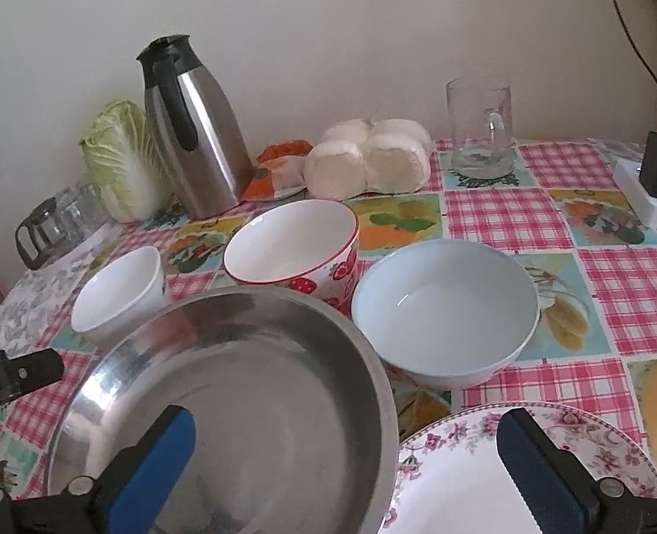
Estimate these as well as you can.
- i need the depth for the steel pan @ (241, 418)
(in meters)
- Approximately 0.205 meters
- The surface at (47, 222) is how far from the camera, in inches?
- Approximately 22.8 inches
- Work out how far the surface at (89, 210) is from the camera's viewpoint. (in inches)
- Approximately 23.4 inches
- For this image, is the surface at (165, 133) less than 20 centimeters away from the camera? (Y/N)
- N
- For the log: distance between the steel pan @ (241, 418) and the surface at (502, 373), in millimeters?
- Approximately 171 millimeters
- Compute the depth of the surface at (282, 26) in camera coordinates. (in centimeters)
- Approximately 49.6 centimeters
